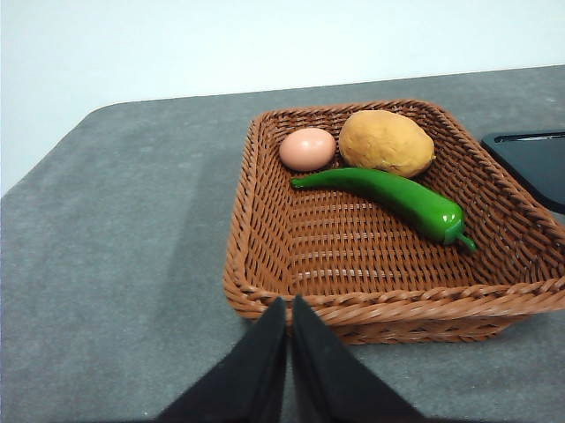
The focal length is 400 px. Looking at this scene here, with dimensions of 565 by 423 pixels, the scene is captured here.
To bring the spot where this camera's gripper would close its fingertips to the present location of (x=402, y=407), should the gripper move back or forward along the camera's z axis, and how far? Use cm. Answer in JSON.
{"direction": "back", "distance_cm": 5.4}

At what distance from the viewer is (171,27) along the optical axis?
637 mm

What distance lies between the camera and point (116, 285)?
30.5 cm

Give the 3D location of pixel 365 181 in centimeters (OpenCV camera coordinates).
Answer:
(6.7, -2.7, 34.8)

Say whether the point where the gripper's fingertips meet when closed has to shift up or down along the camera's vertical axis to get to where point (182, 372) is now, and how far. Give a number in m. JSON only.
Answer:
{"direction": "down", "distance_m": 0.066}

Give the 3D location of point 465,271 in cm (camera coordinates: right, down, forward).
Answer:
(12.3, 4.2, 28.2)

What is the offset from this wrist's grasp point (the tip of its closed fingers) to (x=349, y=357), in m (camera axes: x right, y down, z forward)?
(0.012, 0.001, -0.038)

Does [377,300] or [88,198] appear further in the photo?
[88,198]

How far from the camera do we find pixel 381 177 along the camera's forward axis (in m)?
0.340

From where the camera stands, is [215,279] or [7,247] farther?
[7,247]

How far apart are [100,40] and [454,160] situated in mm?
579

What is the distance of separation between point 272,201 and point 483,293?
6.99 inches

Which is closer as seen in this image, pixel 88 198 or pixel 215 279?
pixel 215 279

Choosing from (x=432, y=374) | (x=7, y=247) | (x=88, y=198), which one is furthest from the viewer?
(x=88, y=198)

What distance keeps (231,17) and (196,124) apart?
191 mm

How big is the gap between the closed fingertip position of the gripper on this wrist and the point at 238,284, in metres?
0.089

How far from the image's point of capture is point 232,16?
63.4 centimetres

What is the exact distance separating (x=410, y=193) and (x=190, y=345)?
196 mm

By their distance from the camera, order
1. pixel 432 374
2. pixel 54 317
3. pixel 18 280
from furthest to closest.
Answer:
pixel 18 280 > pixel 54 317 > pixel 432 374

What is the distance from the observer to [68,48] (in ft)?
2.112

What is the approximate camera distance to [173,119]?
614 millimetres

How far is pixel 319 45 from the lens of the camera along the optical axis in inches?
26.28

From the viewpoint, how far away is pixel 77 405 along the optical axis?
0.224 meters

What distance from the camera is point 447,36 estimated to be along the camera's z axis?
0.675m

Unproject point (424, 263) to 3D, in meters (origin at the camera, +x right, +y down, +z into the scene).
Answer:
(0.098, 0.038, 0.291)

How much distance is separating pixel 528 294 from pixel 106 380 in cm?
23.4

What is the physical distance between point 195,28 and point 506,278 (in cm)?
58.5
